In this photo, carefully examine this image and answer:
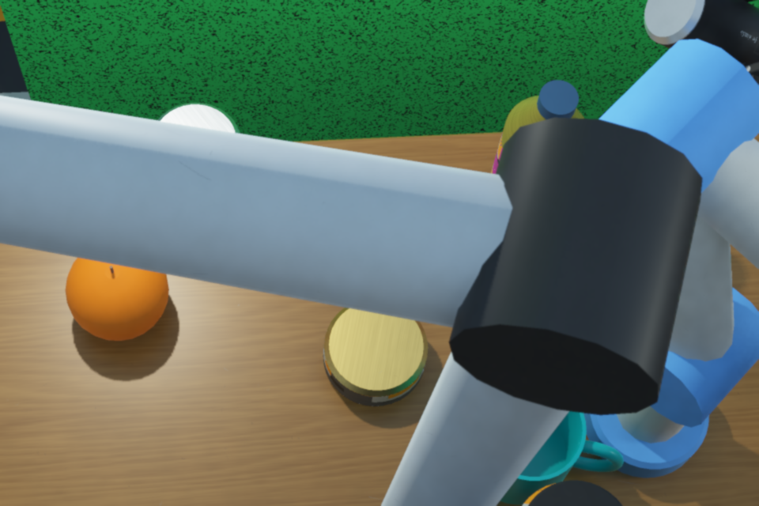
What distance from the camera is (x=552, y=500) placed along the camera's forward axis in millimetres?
1070

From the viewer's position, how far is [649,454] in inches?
46.66

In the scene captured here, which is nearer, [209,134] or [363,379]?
[209,134]

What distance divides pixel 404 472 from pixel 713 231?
279 mm

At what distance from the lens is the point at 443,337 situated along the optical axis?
125.1cm

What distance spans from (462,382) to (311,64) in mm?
1339

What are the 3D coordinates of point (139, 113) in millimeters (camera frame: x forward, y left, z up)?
(1982, 320, 186)

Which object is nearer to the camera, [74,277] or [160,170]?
[160,170]

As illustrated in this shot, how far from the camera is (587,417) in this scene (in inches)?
47.62

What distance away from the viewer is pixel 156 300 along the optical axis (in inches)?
46.83

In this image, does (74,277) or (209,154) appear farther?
(74,277)

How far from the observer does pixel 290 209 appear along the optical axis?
51.4cm

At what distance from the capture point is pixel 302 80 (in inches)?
76.20

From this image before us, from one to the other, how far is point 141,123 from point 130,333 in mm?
664

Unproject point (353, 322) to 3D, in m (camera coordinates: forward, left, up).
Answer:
(1.214, 0.022, -0.057)

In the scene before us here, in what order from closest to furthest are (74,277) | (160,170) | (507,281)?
(507,281) < (160,170) < (74,277)

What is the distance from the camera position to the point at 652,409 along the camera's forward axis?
3.690 feet

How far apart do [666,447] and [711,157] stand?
395 mm

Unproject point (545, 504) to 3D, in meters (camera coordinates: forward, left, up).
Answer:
(1.069, -0.119, -0.181)

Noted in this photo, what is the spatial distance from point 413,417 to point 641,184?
750 mm

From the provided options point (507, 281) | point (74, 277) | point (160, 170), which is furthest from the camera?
point (74, 277)

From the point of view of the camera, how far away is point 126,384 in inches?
48.00

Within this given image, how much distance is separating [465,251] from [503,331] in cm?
3.4
